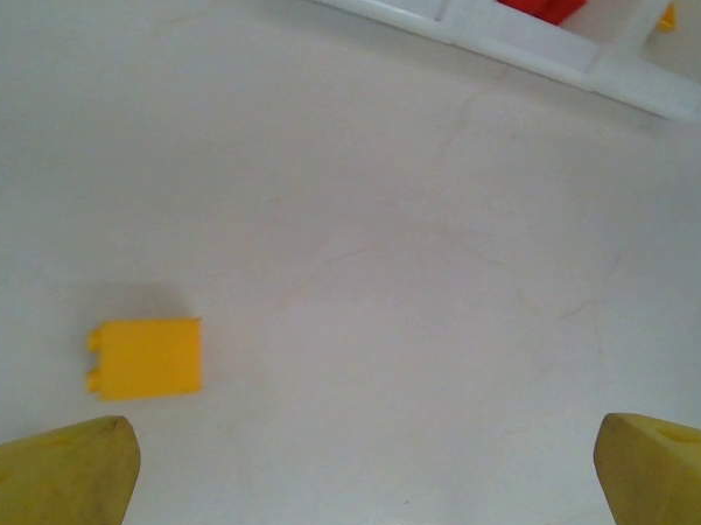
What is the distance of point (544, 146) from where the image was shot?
0.33 m

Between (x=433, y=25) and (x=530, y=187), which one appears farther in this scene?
(x=530, y=187)

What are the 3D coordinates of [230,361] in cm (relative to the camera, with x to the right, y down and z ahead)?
(-5.9, 4.9, 22.7)

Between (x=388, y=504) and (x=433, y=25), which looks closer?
(x=388, y=504)

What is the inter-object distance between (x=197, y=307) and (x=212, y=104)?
108mm

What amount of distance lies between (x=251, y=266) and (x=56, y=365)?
0.315 feet

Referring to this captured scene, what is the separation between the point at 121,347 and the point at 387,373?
13.8 centimetres

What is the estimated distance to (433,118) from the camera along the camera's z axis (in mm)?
299

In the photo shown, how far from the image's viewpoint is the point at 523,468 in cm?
28.2

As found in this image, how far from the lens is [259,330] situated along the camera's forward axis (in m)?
0.23

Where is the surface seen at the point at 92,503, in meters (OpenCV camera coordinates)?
(-0.046, 0.043, 0.081)

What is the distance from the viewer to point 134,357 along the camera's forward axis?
0.18 m

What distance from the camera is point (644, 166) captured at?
37.6 cm

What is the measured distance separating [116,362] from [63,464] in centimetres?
11.6

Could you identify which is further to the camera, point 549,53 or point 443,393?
point 549,53

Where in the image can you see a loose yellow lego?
(145,357)

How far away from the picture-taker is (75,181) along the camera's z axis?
0.700ft

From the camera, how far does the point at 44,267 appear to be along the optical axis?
8.00 inches
